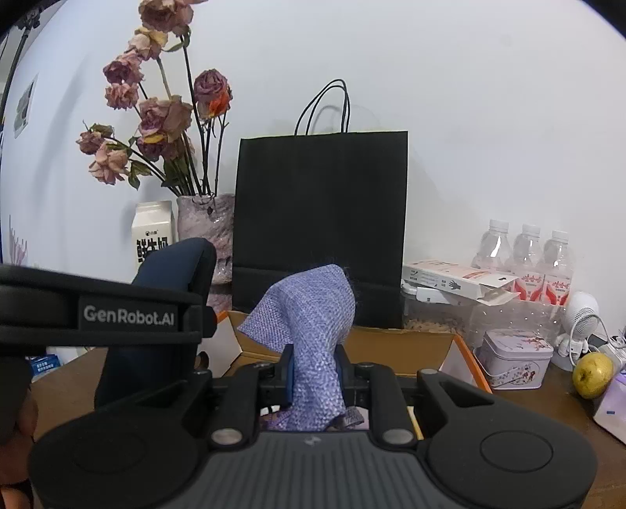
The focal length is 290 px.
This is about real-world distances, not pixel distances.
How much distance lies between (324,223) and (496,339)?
297 mm

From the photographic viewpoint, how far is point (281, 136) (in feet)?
1.259

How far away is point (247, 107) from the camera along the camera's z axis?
487mm

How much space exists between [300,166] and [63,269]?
112.4cm

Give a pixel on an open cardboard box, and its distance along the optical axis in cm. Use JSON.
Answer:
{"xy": [395, 343], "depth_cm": 37.1}

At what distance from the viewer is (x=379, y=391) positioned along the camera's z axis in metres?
0.078

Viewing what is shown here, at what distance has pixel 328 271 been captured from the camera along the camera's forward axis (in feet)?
0.667

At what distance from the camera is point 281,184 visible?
0.395 metres

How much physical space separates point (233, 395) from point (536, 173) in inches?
21.19

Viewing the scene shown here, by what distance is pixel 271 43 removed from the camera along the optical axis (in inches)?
17.17

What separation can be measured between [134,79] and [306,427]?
488 millimetres

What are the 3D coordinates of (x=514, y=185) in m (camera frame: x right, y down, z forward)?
(0.334, -0.162, 0.381)

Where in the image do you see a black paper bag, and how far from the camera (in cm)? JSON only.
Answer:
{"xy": [321, 219], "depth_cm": 38.7}

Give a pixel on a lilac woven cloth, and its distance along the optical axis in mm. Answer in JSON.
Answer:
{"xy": [313, 325], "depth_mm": 134}

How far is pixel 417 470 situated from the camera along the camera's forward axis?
1.76 inches

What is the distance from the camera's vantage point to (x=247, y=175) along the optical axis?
0.407 meters

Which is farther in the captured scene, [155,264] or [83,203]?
[83,203]

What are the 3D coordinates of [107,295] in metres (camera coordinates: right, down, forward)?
(-0.060, 0.004, 0.069)

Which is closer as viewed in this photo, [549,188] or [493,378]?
[493,378]

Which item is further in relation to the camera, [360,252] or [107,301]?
[360,252]
